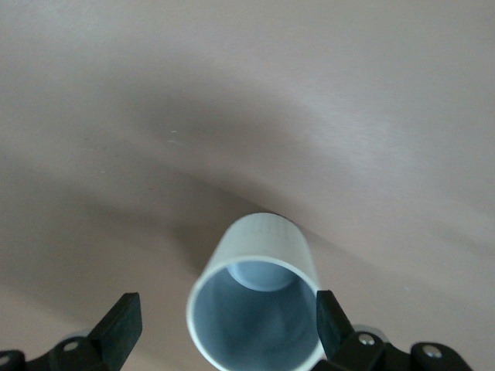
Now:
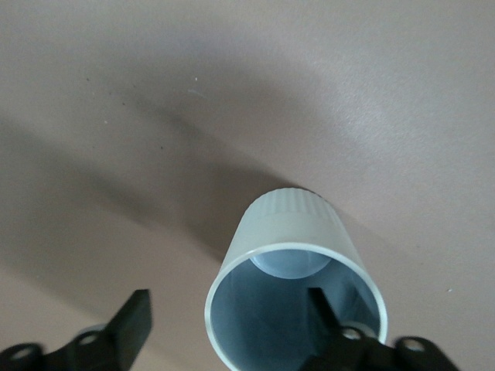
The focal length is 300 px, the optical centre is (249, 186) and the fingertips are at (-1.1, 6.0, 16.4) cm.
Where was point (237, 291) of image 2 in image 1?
[217, 297]
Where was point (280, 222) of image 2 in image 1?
[253, 239]
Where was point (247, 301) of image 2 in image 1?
[224, 307]
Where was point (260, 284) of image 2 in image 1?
[236, 294]
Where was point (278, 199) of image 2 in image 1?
[251, 221]
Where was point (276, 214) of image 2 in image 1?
[251, 233]
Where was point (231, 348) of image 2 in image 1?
[213, 347]
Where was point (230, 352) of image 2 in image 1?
[212, 351]
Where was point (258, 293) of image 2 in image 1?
[235, 301]
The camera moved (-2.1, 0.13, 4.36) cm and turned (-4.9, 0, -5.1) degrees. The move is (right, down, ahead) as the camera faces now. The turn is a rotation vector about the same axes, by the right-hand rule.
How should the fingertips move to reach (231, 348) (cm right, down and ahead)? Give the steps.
Match in image 1: (213, 347)
Lens distortion: small
With the camera's turn undone = (213, 347) rotated by (4.9, 0, 5.1) degrees = (202, 312)
Disparity in y = 312 - 348 = -36 px
Pixels from centre = 312 - 186 = 126 px
Depth = (focal length * move down - pixels from centre * move ahead) / disparity = (300 * 0.13 - 126 * 4.36) / (-36) = (39 - 549.36) / (-36) = -510.36 / (-36) = 14.2 cm
Right of the camera = (x - centre x) * depth / focal length = (231 - 249) * 14.2 / 300 = -0.9 cm
Down from the camera = (y - centre y) * depth / focal length = (348 - 186) * 14.2 / 300 = 7.7 cm
From the fingertips = (right, down, depth) - fingertips = (-0.9, 7.7, 14.2) - (-1.1, 6.0, 16.4) = (0.2, 1.7, -2.2) cm
If I closed now, would that point be between the fingertips? maybe
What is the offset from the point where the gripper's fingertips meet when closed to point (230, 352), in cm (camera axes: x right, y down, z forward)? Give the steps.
Match in image 1: (212, 351)
Lens distortion: small
With the camera's turn undone = (212, 351) rotated by (4.9, 0, 5.1) degrees = (201, 315)
Disparity in y = 315 - 352 = -37 px
Pixels from centre = 315 - 186 = 129 px
Depth = (focal length * move down - pixels from centre * move ahead) / disparity = (300 * 0.13 - 129 * 4.36) / (-37) = (39 - 562.44) / (-37) = -523.44 / (-37) = 14.1 cm
Right of the camera = (x - centre x) * depth / focal length = (230 - 249) * 14.1 / 300 = -0.9 cm
Down from the camera = (y - centre y) * depth / focal length = (352 - 186) * 14.1 / 300 = 7.8 cm
From the fingertips = (right, down, depth) - fingertips = (-0.9, 7.8, 14.1) - (-1.1, 6.0, 16.4) = (0.2, 1.8, -2.3) cm
If I closed now, would that point be between the fingertips? maybe
